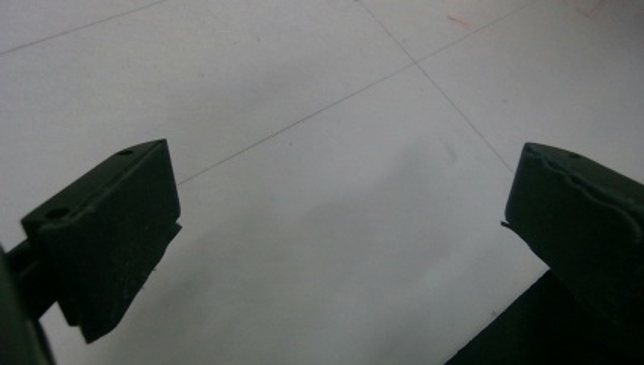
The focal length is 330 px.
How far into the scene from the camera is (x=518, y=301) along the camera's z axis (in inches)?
4.94

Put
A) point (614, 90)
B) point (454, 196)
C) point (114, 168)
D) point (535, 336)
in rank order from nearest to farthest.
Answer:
point (114, 168) → point (535, 336) → point (454, 196) → point (614, 90)

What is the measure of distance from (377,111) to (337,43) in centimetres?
4.3

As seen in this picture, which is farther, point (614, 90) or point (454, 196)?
point (614, 90)

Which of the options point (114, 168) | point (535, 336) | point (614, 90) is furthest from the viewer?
point (614, 90)

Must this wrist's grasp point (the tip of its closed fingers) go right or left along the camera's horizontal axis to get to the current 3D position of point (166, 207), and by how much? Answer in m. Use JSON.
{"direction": "left", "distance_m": 0.041}

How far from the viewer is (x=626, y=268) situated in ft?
0.190

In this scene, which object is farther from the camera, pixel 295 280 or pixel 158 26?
pixel 158 26

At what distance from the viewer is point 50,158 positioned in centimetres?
12.5

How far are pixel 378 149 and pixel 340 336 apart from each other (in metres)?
0.076

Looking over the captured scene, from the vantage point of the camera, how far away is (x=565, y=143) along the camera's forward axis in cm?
15.8

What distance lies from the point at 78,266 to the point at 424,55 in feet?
0.548

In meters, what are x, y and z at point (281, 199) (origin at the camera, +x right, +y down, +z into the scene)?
(-0.016, 0.007, 0.130)

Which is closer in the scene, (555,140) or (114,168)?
(114,168)

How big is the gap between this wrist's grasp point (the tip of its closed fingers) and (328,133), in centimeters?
4.0

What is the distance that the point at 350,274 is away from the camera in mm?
122

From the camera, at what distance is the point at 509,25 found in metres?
0.184

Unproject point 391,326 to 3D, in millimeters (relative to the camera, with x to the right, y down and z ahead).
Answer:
(25, 51, 117)

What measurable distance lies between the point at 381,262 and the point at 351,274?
0.042ft

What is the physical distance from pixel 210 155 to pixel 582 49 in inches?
8.19

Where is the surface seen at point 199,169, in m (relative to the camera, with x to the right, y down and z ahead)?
(-0.049, -0.005, 0.131)

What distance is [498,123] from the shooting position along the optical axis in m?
0.157

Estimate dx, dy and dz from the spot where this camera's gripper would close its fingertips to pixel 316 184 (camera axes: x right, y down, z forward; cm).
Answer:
(-0.7, 0.5, 2.7)

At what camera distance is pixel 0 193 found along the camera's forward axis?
0.118 meters

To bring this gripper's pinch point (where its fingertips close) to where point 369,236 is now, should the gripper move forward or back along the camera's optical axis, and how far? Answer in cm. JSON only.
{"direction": "forward", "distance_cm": 2.1}

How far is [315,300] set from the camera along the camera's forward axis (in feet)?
0.385
